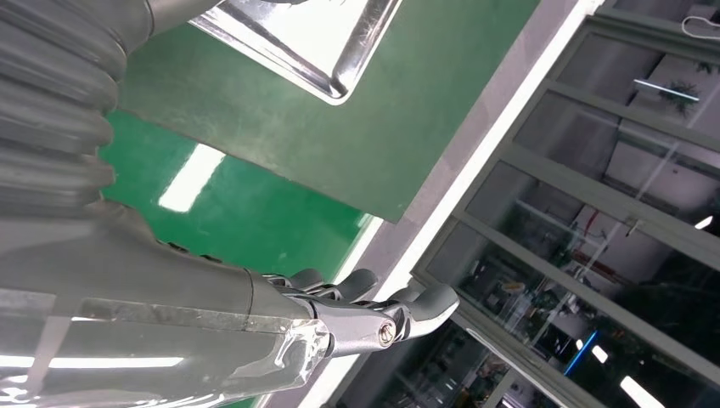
**How far into the scene is the spot at (625, 176), counting from the camera?**
7.1 feet.

**Estimate how far from the lens the spot at (601, 195) is.**
7.2 feet.

**Give me the depth of the spot at (477, 251).**
8.0 feet.

**How far away from the viewer does the spot at (545, 320) sit?**
7.1 feet.

**What's the distance to the spot at (647, 329) from the camera position?**
6.4 feet.

**What depth would a depth sensor at the camera report for the spot at (569, 183)?**
7.4 feet.

